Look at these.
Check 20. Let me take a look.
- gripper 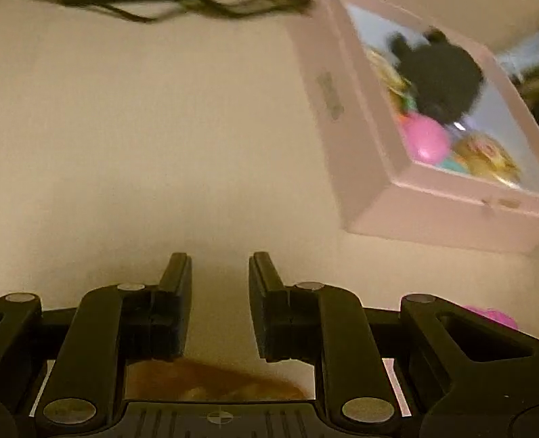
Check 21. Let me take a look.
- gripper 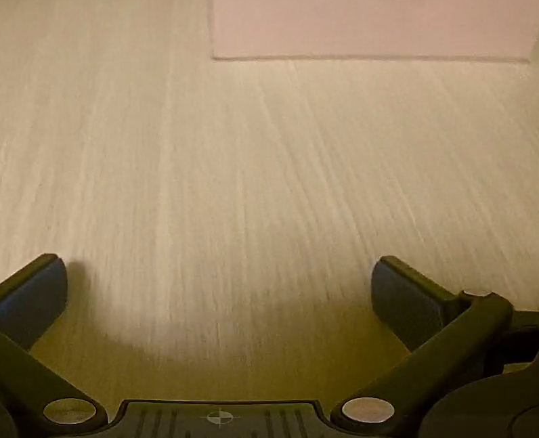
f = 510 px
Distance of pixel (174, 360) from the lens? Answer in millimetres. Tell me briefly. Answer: Approximately 151mm.
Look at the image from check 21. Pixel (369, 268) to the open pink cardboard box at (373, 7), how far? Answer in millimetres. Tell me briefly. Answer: Looks like 147mm.
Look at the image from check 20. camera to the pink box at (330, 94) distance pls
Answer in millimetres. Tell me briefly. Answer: I'd estimate 348mm.
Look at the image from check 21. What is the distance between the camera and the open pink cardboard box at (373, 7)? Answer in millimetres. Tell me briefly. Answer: Somewhere near 248mm.
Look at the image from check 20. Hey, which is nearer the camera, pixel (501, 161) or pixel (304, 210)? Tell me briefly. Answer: Pixel (304, 210) is closer.
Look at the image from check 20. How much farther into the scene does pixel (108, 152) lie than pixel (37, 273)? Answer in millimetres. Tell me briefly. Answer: by 55mm
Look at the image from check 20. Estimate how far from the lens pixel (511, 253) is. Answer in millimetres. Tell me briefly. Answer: 388mm, roughly.
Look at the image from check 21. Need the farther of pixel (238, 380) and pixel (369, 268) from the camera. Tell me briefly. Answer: Pixel (369, 268) is deeper.
